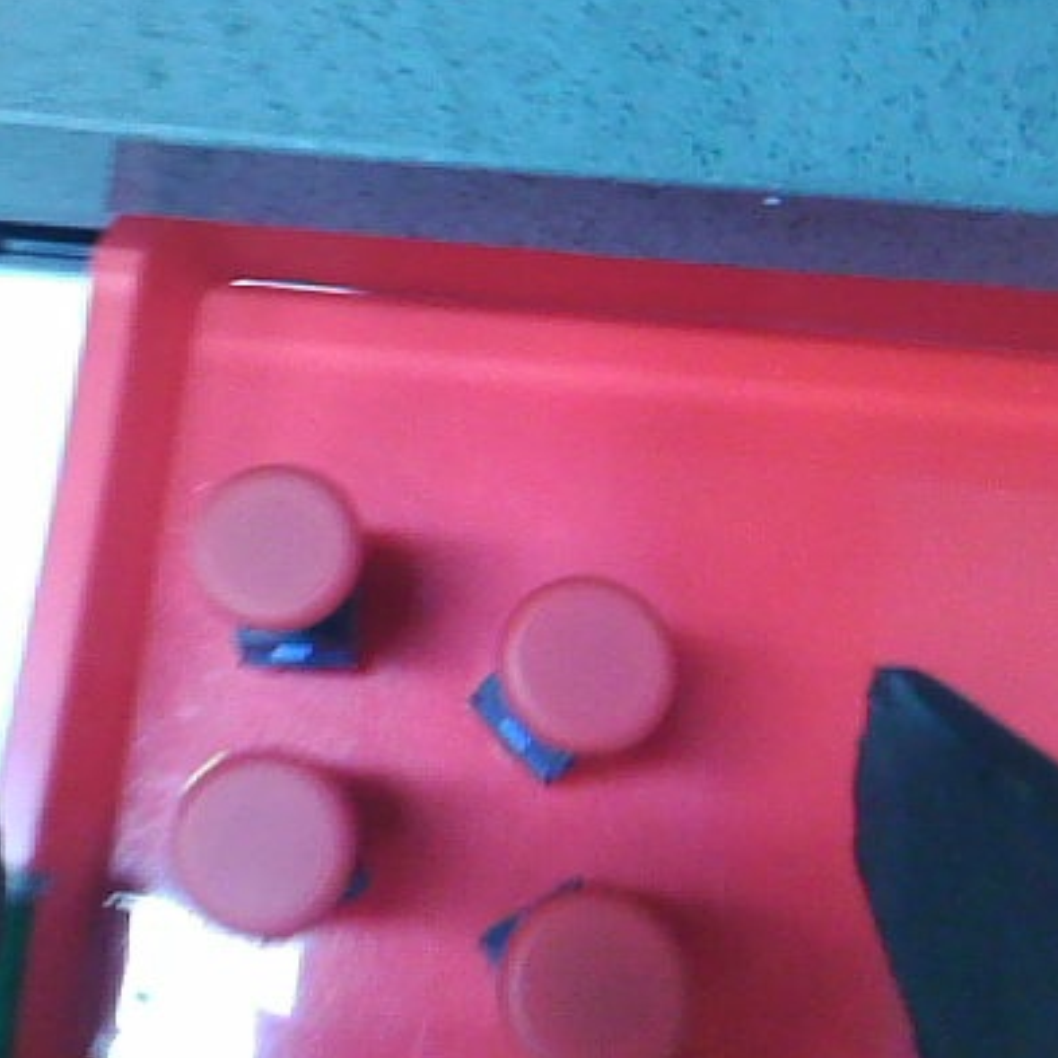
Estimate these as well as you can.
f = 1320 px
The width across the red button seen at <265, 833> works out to 4 cm.
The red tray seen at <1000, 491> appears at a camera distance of 37 cm.
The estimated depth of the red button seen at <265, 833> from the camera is 27 cm.
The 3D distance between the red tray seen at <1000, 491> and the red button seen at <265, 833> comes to 23 cm.
